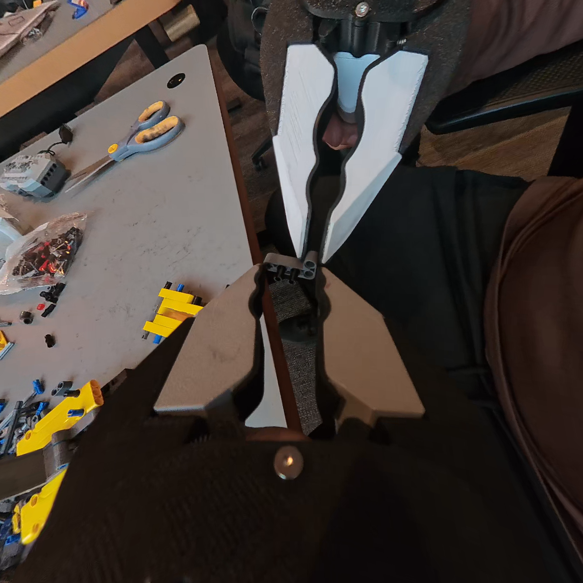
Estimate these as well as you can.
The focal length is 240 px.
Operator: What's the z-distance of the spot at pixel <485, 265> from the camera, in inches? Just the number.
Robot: 9.3
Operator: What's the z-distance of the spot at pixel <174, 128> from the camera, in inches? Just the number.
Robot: 12.9
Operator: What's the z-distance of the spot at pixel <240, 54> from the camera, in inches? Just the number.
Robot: 30.2
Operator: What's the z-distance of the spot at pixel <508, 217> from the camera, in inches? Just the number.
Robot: 9.3
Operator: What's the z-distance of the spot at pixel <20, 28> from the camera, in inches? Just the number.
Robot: 17.0
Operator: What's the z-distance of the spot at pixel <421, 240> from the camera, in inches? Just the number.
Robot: 10.3
